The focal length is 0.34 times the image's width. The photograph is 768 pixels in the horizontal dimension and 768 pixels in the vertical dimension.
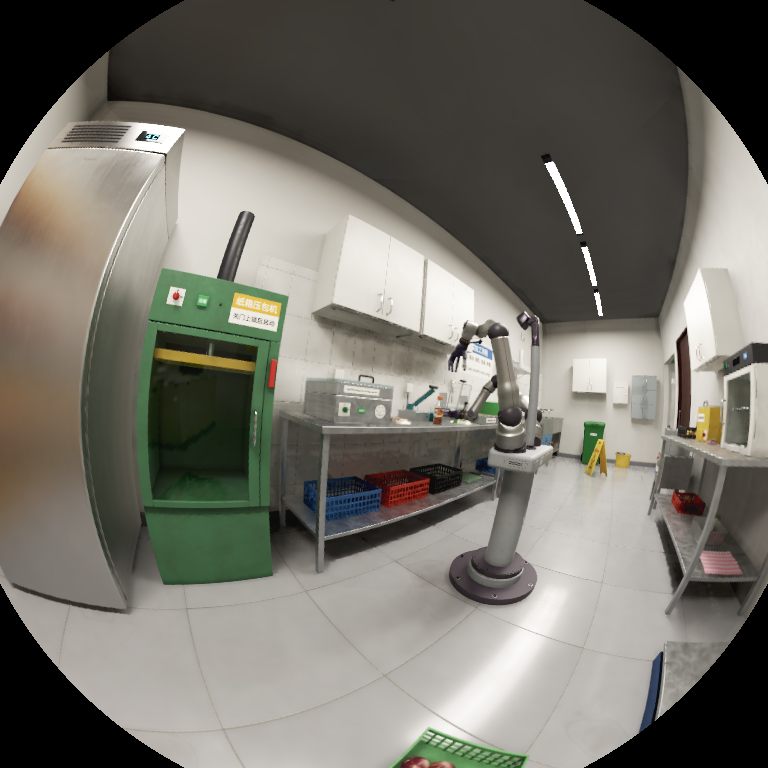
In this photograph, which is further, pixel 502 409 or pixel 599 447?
pixel 599 447

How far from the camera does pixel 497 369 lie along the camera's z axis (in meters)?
1.066

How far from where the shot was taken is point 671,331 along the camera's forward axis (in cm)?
245.9

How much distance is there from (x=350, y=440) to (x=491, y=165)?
280.4 cm

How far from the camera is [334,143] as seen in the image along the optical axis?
1.609m

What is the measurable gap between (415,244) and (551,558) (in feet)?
10.138

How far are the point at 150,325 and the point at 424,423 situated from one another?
175.1cm

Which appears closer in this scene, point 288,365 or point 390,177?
point 288,365

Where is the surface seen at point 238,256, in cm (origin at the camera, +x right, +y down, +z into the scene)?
(-76.5, -67.1, 111.0)

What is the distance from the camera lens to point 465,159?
1.669m

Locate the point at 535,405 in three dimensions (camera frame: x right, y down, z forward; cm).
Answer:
(76.2, 10.8, 115.8)

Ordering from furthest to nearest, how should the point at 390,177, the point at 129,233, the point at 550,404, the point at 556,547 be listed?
1. the point at 550,404
2. the point at 390,177
3. the point at 556,547
4. the point at 129,233

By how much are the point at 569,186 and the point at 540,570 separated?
3255mm

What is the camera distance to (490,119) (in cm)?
115.0

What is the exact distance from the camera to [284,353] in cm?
168.6

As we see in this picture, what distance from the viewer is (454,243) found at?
300.8 centimetres

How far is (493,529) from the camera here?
1171mm

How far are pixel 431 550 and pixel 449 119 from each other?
3.230 m

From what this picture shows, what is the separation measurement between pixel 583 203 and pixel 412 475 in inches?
129.14

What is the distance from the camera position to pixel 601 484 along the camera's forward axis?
268.6 centimetres

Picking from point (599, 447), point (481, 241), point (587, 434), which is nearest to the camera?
point (481, 241)

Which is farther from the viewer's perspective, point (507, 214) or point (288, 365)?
point (507, 214)

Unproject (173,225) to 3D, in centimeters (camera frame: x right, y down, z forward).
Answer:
(-132.1, -99.4, 103.7)
